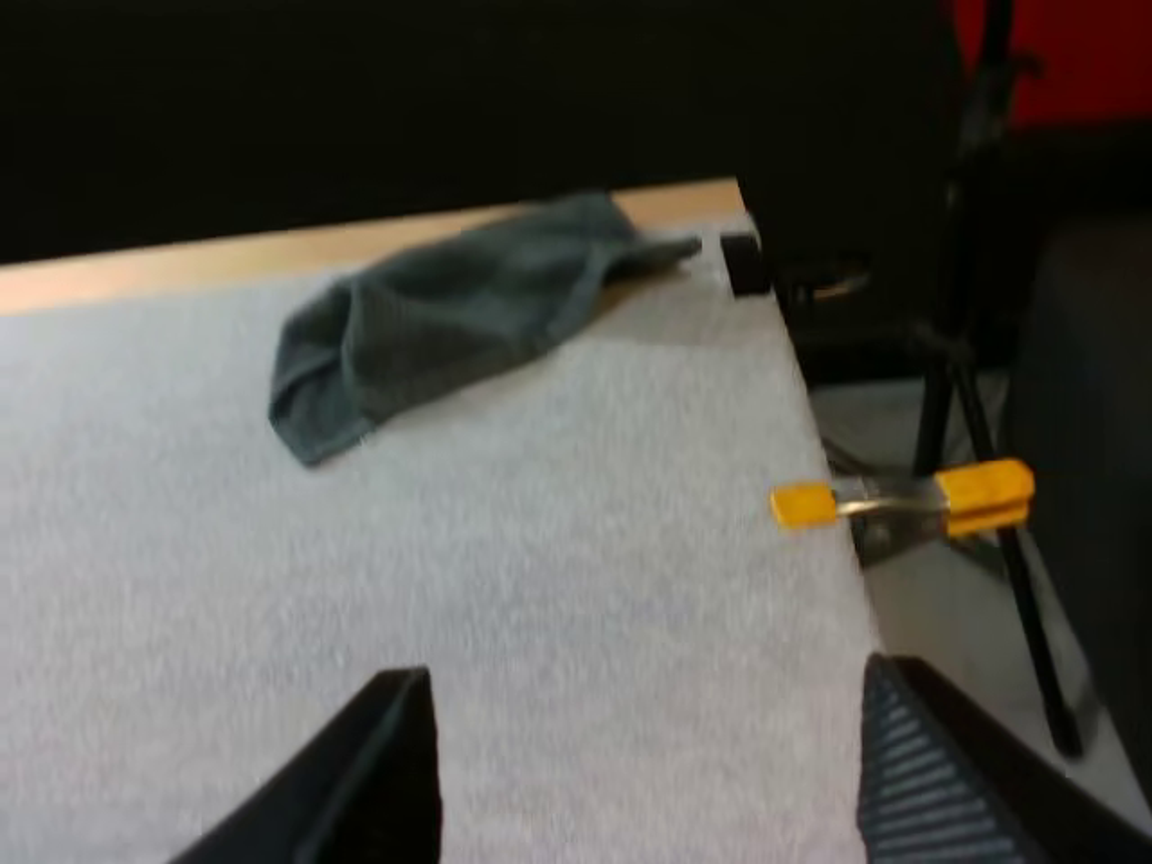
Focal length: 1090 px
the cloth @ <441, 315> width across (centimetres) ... 9.5
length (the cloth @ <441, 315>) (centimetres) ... 26.1
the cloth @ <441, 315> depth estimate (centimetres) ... 68.9
